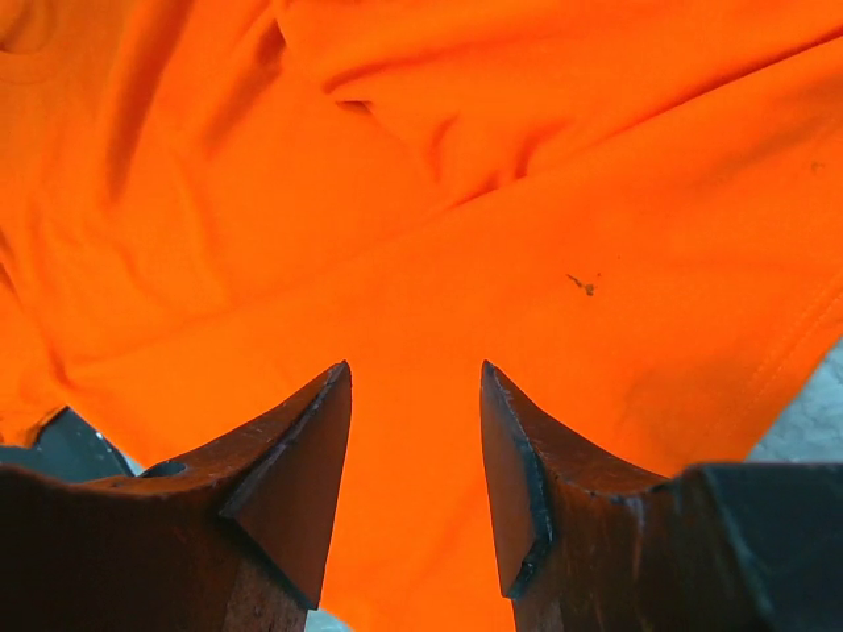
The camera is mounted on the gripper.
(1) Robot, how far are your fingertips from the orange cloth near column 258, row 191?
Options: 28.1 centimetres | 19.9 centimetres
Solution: 19.9 centimetres
